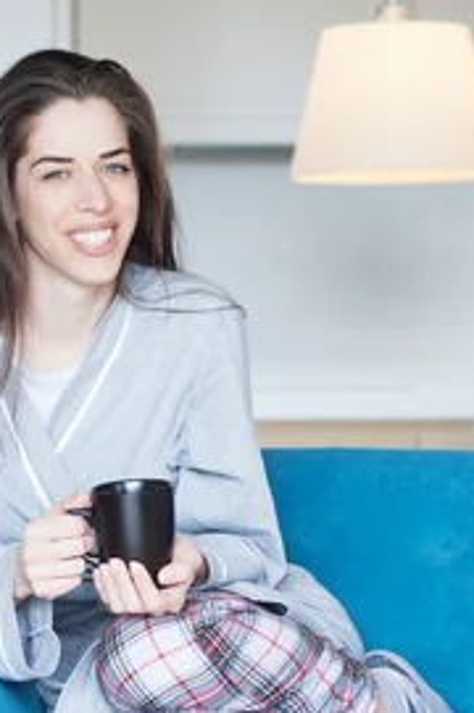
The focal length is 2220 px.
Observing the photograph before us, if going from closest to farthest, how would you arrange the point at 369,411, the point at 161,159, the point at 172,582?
1. the point at 172,582
2. the point at 161,159
3. the point at 369,411

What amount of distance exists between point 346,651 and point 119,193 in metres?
0.63

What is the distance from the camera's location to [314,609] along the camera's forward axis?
8.83ft

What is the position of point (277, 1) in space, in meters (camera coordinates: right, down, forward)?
(0.10, -0.87, 5.51)

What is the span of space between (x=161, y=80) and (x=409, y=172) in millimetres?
1688

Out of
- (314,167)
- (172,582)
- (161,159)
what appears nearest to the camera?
(172,582)

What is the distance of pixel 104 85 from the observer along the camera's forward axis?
2756 mm

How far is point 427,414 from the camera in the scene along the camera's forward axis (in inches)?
217

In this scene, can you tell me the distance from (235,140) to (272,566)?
292 centimetres

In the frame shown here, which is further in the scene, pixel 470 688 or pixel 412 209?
pixel 412 209

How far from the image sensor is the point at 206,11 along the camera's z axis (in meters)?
5.51

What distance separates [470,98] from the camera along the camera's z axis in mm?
3908

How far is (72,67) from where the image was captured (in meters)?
2.75

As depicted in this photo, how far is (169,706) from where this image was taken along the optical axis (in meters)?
2.40

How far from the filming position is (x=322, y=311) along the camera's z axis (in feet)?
19.2

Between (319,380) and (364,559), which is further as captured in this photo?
(319,380)

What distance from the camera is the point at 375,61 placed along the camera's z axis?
12.8 ft

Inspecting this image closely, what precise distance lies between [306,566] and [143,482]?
725mm

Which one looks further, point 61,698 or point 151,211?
point 151,211

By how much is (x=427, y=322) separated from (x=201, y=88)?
0.88m

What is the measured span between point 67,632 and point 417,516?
1.78 ft

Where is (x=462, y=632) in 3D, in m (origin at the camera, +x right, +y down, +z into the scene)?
(0.30, 0.37, 2.92)

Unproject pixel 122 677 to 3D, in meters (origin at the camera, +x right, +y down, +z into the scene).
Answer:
(-0.12, 0.35, 2.40)
